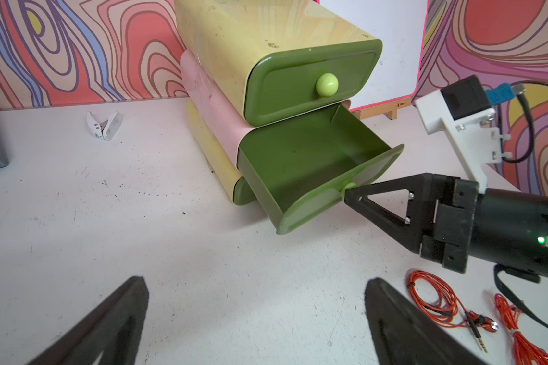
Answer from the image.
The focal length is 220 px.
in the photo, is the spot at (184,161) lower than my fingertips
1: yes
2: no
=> 2
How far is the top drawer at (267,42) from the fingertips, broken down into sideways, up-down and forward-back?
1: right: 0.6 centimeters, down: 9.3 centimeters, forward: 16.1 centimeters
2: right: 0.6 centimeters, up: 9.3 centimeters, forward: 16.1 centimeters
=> 2
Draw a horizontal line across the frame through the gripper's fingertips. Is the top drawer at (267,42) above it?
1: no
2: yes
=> 2
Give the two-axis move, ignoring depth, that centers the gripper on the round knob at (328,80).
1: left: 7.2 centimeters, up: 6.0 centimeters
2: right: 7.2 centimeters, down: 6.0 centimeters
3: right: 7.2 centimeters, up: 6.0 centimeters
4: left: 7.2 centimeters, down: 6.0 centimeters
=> 3
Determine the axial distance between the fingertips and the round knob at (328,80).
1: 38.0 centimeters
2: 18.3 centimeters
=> 2
